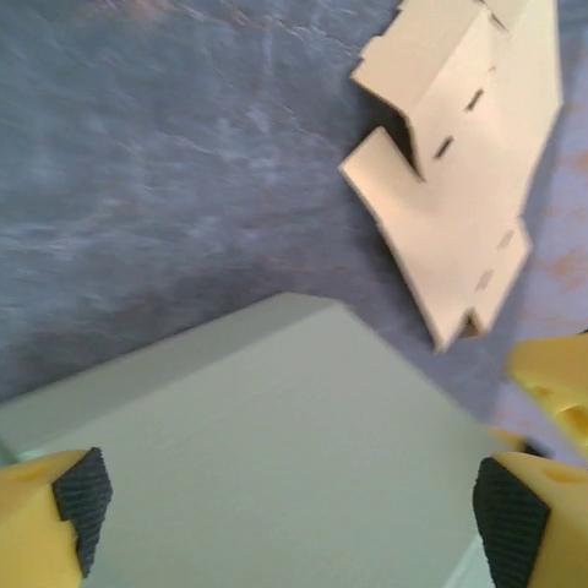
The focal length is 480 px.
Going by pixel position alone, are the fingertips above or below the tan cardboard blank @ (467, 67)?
Below.
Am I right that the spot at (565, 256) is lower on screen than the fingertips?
No.
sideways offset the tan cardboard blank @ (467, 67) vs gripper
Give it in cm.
Right 10.6 cm.
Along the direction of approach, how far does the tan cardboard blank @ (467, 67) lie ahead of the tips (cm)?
25.5 cm.
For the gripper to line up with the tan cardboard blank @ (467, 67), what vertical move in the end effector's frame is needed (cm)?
Up 7.0 cm.
